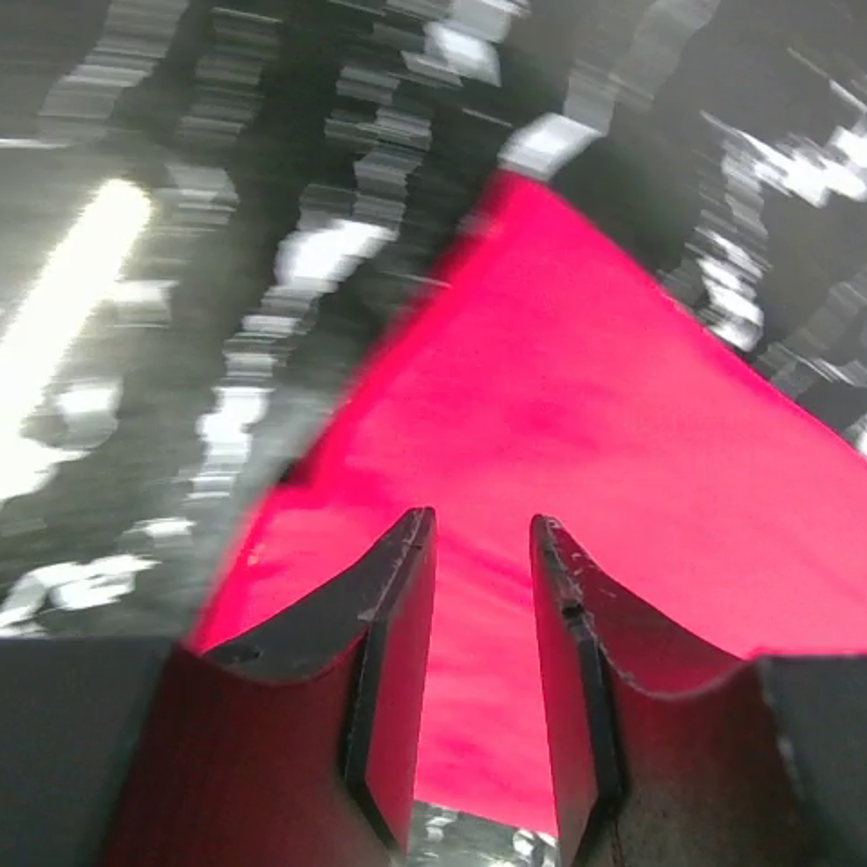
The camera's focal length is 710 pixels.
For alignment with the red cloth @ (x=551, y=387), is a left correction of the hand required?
no
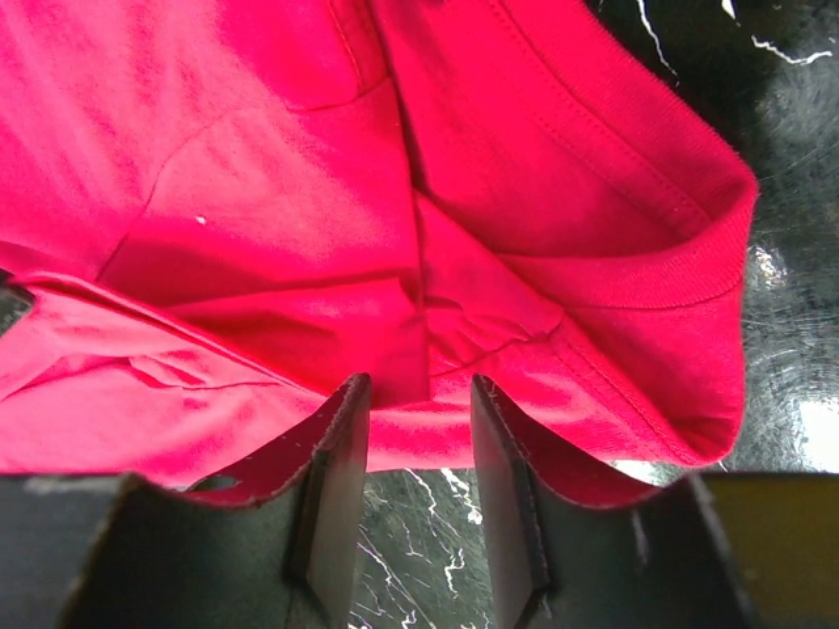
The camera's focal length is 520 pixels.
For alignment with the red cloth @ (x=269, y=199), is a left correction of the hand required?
yes
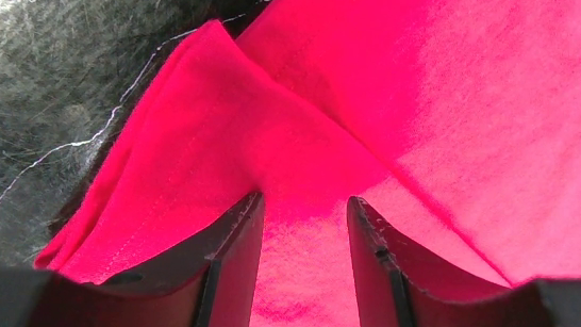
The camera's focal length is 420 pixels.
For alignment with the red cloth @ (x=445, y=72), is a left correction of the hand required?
no
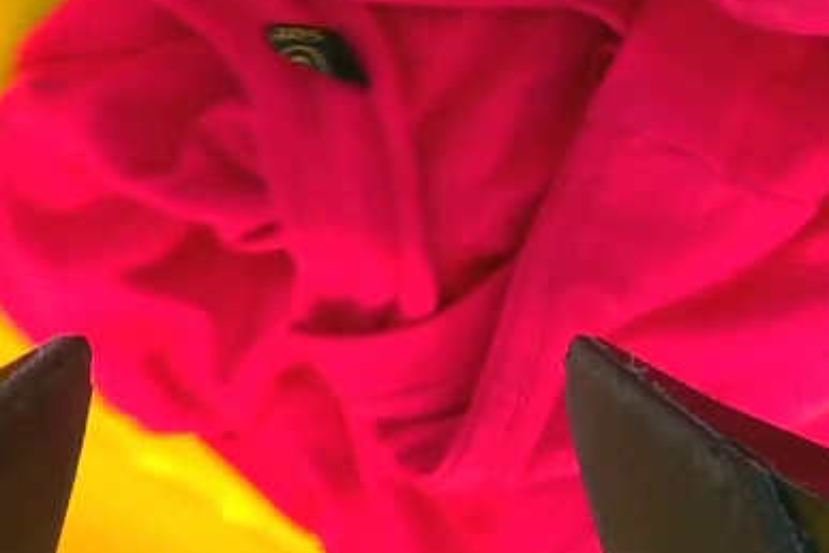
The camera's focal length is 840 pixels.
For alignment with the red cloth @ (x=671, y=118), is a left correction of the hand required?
no
